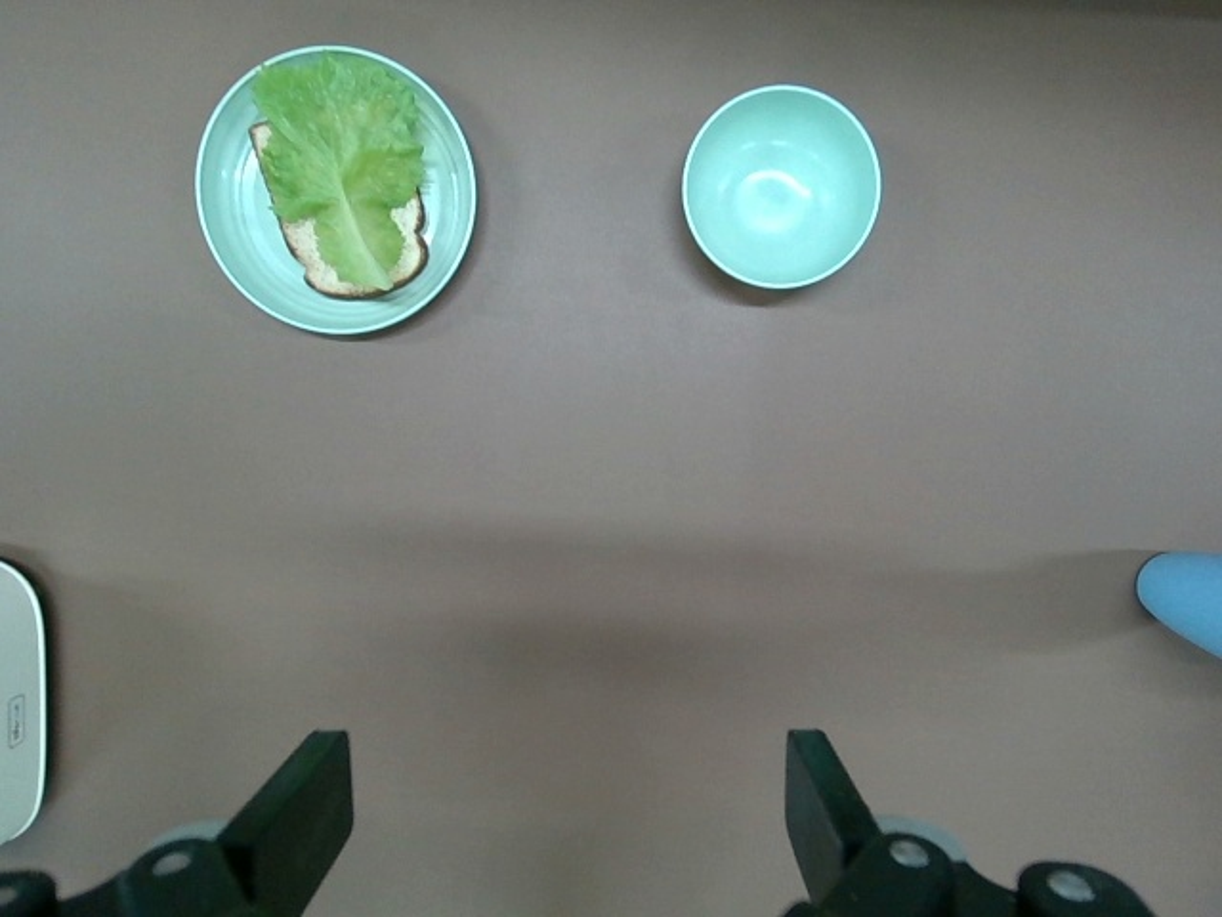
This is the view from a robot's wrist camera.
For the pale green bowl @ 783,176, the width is 13.5 centimetres.
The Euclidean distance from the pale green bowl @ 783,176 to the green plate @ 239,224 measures 39.8 centimetres.
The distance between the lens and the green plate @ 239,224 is 53.6 centimetres.
